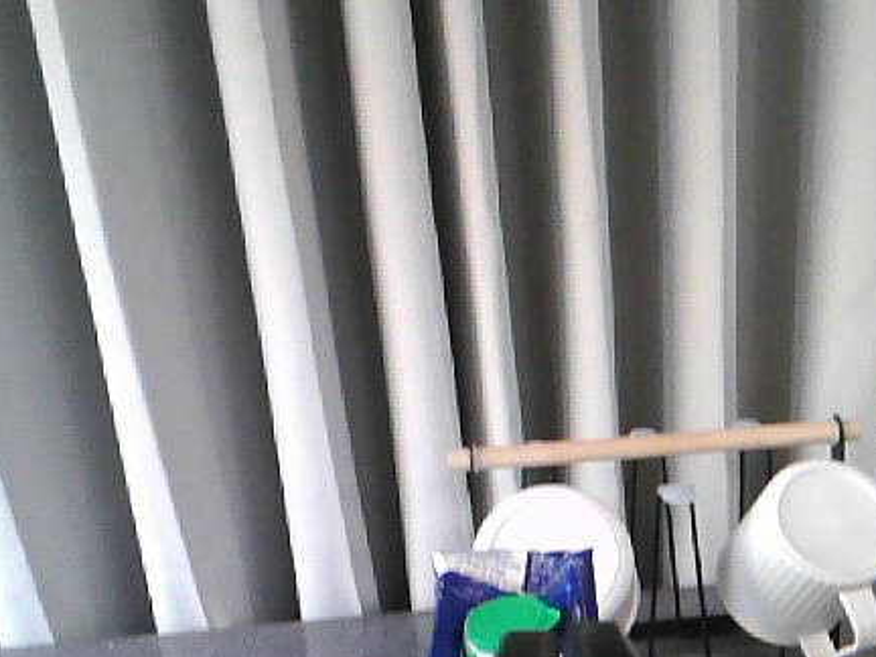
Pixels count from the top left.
Operator: If a caption for this image read 'the green cap seen at <512, 613> is on the left, the cup is on the right', would the caption contain an error?
Robot: no
Operator: If the cup were perfectly sharp in this shot, would any blur on the green cap seen at <512, 613> come from it being behind the focus or in front of the focus?
Robot: in front of the focus
Operator: If I drag the cup straight toward the green cap seen at <512, 613>, which way does it move in the image, right or left?
Robot: left
Operator: With equal real widths, which would appear wider in the image: the green cap seen at <512, 613> or the cup?
Robot: the green cap
